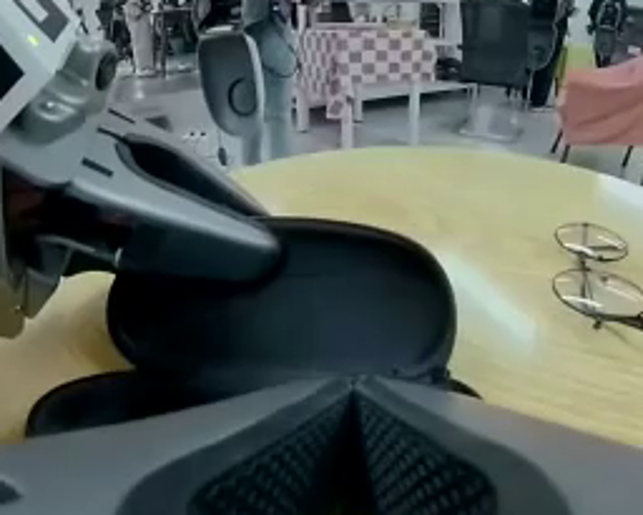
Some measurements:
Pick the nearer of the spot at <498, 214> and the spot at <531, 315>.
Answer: The spot at <531, 315>, it seems.
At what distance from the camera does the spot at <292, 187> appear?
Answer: Estimated at 13.5 inches.
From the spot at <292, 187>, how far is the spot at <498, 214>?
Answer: Around 7.1 inches, point to point.
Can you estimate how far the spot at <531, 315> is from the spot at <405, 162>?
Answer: That's roughly 8.7 inches.
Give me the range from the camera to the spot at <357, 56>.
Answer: Close to 73.6 inches.
